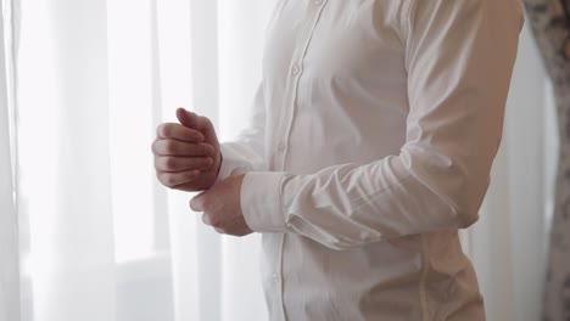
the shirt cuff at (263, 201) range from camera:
143.4 cm
